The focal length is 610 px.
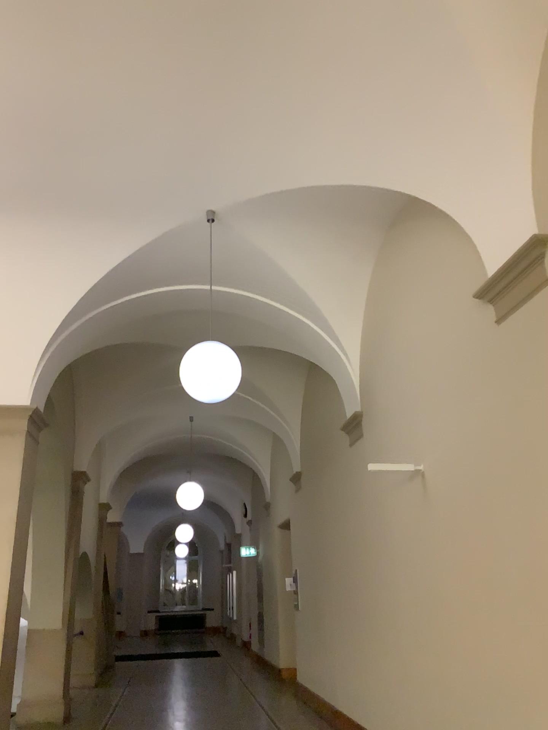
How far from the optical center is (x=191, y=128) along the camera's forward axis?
4.38m

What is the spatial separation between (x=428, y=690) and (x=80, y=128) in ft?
15.5

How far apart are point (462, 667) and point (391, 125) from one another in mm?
3562

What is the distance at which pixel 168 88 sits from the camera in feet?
13.2

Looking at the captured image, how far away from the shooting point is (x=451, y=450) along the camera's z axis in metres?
4.27

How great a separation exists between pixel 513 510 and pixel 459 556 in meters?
0.78

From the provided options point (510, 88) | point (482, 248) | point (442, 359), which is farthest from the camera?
point (442, 359)

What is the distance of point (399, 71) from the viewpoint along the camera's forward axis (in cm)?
359

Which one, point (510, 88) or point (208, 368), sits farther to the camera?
point (208, 368)

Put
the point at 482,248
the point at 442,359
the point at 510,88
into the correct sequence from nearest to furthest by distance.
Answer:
the point at 510,88 → the point at 482,248 → the point at 442,359

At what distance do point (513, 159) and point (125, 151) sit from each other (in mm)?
2756

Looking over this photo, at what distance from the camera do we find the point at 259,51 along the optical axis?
3.75 meters

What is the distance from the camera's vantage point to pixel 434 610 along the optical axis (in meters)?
4.38

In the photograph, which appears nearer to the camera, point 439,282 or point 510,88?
point 510,88

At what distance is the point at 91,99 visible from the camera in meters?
4.09

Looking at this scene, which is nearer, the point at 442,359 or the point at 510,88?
the point at 510,88

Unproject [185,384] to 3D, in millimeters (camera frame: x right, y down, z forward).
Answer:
(-681, 216, 4734)

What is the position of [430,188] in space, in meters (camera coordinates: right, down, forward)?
(1.08, -1.15, 4.13)

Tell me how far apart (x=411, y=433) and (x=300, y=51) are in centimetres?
293

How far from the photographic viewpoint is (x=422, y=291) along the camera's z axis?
476 centimetres

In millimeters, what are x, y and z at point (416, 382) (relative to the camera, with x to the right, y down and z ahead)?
(1149, 198, 4844)

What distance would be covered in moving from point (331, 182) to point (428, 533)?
109 inches

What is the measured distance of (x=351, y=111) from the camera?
3994 millimetres
